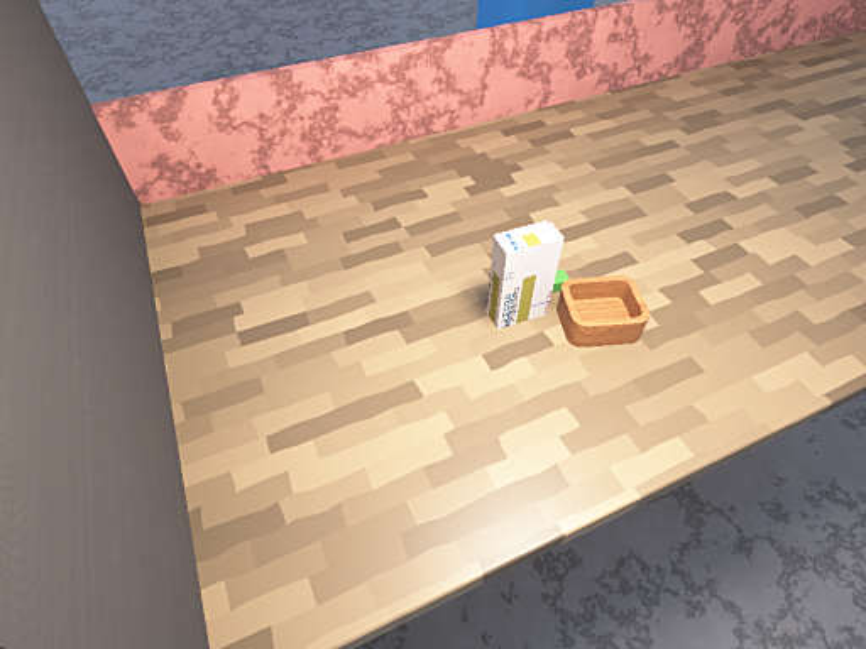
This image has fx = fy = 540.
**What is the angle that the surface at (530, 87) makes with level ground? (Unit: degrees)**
90

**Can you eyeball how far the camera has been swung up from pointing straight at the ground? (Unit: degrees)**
41

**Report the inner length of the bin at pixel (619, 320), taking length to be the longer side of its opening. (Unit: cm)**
8

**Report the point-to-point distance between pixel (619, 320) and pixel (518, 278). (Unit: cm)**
13

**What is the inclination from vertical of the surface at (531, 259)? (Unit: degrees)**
0

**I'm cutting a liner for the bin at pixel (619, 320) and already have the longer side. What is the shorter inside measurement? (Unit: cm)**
6

